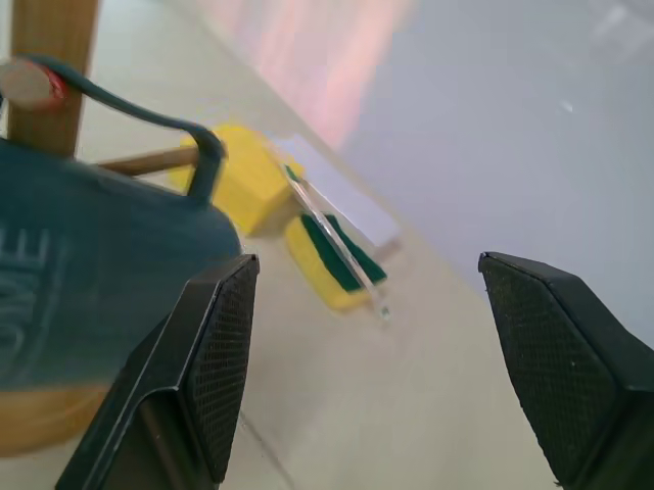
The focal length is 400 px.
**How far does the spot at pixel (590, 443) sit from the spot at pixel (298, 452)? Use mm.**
234

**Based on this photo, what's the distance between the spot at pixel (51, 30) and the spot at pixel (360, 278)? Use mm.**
307

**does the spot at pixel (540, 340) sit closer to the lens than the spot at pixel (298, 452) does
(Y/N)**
Y

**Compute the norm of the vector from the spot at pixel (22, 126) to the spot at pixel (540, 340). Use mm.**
158

